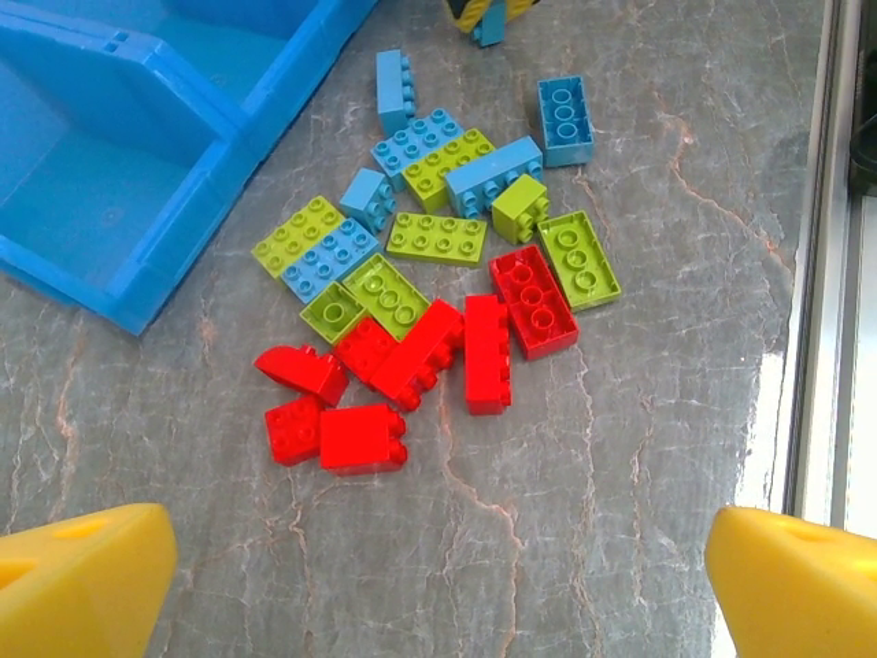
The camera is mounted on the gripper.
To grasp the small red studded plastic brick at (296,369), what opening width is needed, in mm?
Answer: 27 millimetres
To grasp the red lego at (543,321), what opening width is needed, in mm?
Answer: 31 millimetres
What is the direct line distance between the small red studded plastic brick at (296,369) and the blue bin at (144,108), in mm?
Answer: 227 millimetres
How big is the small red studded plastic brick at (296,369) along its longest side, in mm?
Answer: 52 millimetres
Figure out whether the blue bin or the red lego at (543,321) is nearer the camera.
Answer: The red lego
